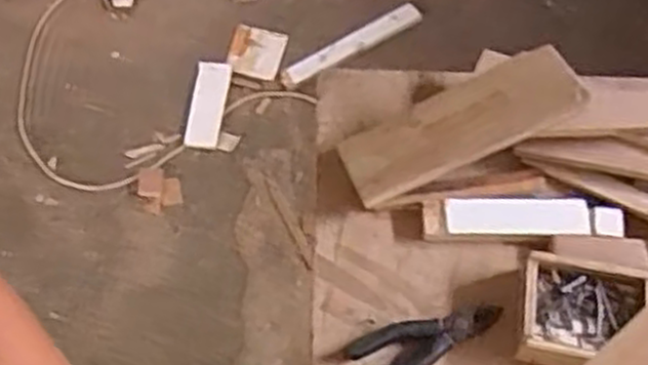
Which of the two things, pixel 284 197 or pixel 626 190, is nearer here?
pixel 626 190

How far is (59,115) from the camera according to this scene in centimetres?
171.9

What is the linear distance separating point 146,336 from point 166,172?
0.374 m

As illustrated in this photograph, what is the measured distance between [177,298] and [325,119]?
0.804 metres

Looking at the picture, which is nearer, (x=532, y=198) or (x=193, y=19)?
(x=532, y=198)

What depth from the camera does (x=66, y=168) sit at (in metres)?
1.645

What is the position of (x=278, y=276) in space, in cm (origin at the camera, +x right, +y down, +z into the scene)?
(-9.0, 18.6, 157.8)

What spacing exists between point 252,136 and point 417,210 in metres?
0.984

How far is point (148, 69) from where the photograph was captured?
1810mm

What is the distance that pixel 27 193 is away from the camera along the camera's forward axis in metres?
1.621

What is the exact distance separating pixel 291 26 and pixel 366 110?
1.103 metres

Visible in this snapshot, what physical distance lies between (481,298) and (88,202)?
42.37 inches

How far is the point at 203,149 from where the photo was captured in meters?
1.719

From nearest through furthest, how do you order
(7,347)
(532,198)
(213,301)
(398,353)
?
(7,347) < (398,353) < (532,198) < (213,301)

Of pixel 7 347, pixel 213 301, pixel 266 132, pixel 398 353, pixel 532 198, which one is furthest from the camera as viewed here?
pixel 266 132

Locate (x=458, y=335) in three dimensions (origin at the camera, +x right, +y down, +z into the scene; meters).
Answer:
(0.120, 0.138, 0.730)

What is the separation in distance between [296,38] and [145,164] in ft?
1.552

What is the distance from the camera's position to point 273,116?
69.58 inches

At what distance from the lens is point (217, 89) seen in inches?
70.40

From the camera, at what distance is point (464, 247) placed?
785 millimetres

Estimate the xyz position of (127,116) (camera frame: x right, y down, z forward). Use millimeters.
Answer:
(-431, -147, 1732)

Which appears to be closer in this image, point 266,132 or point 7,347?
point 7,347

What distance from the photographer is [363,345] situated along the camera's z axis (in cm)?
72.5
